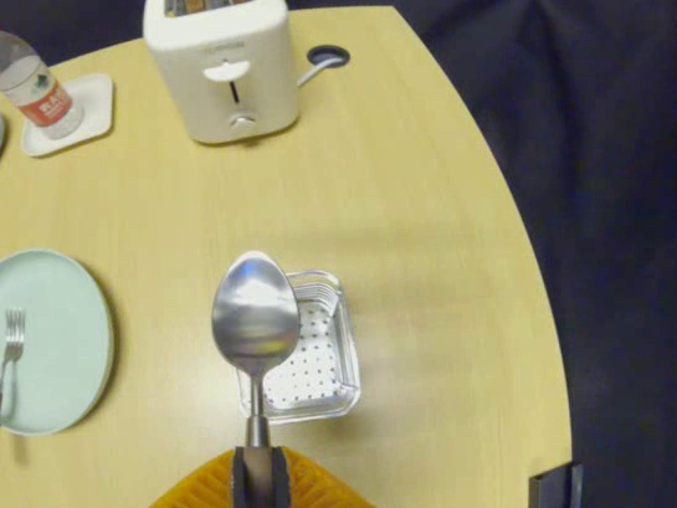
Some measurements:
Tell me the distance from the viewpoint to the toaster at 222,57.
27.9 centimetres
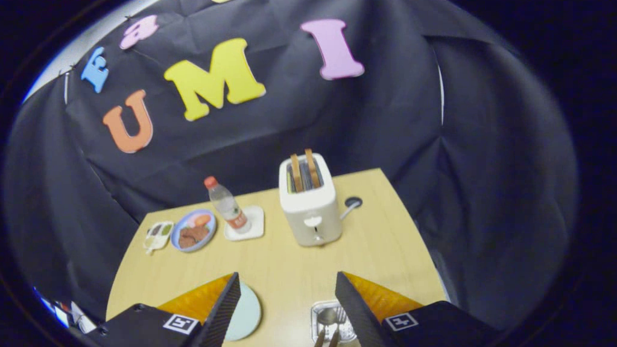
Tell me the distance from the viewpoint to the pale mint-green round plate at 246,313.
30.9 centimetres
